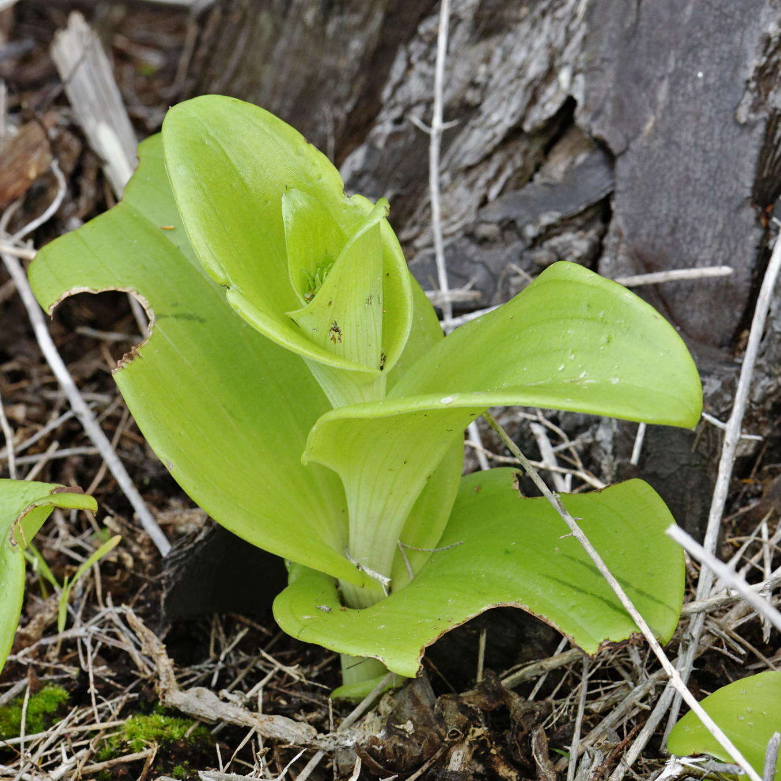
(1) What distance is the broad green leaf seen at (208,377) from the camera at? Answer in centimetres.
Solution: 34.8
(2) Tell me if the spot at (752,442) is farther away than the plant stem seen at (360,668).
Solution: Yep.
(3) Please compute the straight-line distance between the plant stem seen at (360,668) and the green plant seen at (367,395). Answer in centimetres.
Solution: 8.5
(4) Range to the green plant seen at (367,395)? Answer in centimetres.
Solution: 34.0
(5) The spot at (500,152) to the broad green leaf seen at (208,377), how far? Answer in centimetres.
Solution: 18.5
(6) In this picture, how far from the camera is the spot at (750,166)? Answer in centimetres.
Solution: 40.8
(7) is the camera less than 30 centimeters away from the spot at (500,152)
Solution: Nope.
